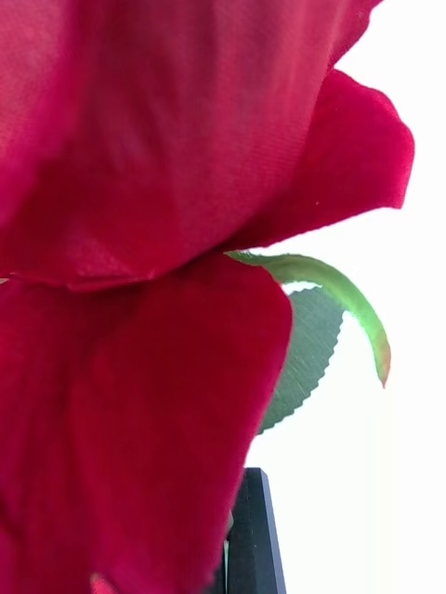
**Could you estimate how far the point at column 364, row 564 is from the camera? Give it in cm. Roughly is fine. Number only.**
28

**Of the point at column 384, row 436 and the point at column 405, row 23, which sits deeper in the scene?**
point at column 384, row 436

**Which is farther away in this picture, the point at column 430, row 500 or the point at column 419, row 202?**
point at column 430, row 500

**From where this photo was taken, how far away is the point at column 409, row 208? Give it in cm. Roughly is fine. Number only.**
19

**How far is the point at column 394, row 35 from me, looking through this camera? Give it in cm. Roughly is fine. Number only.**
17

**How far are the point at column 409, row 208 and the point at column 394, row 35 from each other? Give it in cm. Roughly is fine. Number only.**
8

